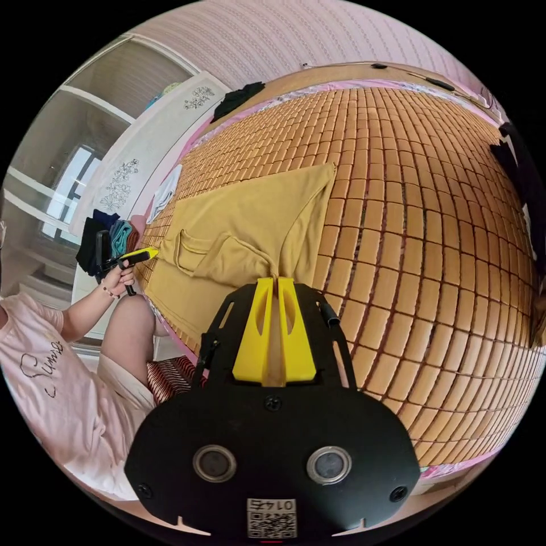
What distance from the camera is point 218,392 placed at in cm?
4.6

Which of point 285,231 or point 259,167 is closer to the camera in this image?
point 285,231

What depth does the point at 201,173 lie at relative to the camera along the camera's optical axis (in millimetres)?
494

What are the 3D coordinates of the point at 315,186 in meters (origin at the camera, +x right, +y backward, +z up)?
(0.062, -0.209, 0.136)

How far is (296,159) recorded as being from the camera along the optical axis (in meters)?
0.272

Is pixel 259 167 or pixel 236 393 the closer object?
pixel 236 393

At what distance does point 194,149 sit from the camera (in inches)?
30.97

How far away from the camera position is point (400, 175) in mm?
156

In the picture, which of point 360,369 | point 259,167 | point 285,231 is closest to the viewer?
point 360,369

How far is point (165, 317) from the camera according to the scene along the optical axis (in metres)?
0.350

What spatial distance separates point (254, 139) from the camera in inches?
15.37

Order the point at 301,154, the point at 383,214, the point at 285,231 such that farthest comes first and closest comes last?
1. the point at 301,154
2. the point at 285,231
3. the point at 383,214

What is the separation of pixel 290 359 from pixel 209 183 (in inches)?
20.93

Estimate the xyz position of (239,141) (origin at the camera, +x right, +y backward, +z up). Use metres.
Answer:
(-0.123, -0.439, 0.491)

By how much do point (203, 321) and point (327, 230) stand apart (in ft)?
0.806

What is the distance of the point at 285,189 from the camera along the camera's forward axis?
239 millimetres

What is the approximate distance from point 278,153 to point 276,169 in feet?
0.218

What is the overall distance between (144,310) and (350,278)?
26.91 inches

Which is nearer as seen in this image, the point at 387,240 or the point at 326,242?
the point at 387,240

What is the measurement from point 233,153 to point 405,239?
21.40 inches

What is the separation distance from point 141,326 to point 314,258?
2.077 ft

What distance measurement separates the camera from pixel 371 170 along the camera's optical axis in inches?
7.13

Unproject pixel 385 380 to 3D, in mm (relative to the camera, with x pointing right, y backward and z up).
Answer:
(114, -120, -104)
